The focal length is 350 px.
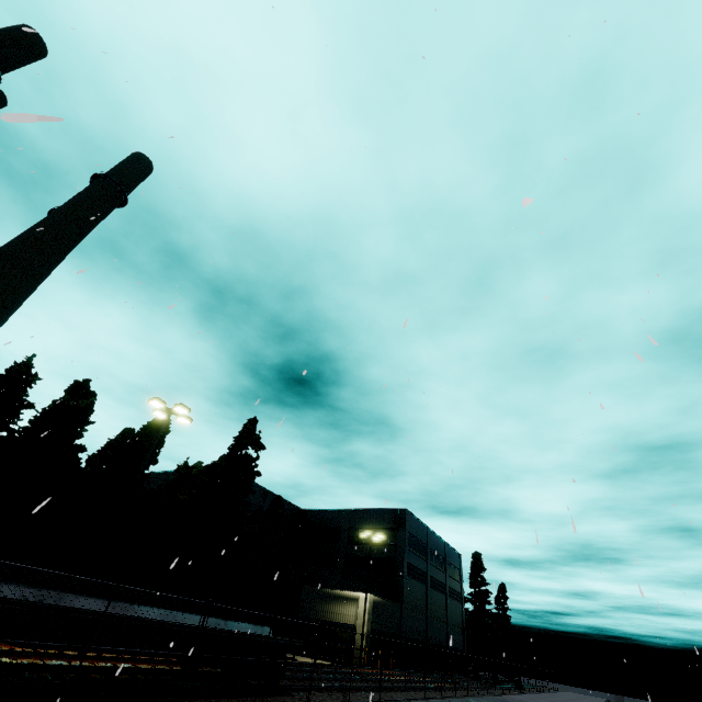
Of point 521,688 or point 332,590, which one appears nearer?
point 332,590

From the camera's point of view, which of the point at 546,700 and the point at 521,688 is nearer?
the point at 546,700

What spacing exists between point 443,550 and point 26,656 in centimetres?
5348

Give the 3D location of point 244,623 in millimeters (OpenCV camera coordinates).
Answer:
(-3428, 8736, 11250)

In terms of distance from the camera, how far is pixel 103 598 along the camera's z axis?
8.28 m

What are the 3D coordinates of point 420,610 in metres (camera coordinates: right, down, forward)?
(8.30, 30.90, 41.81)

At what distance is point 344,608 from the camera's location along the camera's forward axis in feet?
108

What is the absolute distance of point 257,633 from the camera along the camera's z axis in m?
11.4

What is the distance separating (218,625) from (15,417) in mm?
35362

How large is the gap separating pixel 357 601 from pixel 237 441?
19.8 meters

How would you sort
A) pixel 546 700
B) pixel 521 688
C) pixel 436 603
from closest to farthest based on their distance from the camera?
pixel 546 700 → pixel 521 688 → pixel 436 603

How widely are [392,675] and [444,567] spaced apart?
29.8m

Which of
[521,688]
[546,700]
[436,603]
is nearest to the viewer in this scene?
[546,700]

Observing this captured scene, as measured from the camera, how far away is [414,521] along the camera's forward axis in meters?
45.8

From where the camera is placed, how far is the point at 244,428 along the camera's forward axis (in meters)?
28.2

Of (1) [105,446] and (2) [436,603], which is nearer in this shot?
(1) [105,446]

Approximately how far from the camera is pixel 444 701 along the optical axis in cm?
1769

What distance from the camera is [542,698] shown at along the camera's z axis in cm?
3148

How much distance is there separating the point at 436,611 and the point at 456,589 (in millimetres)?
10822

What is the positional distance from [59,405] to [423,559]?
4430 centimetres

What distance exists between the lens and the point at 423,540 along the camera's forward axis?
47.3 metres

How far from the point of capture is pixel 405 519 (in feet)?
141

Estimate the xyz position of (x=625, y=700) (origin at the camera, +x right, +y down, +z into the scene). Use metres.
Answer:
(62.43, 79.38, 79.75)
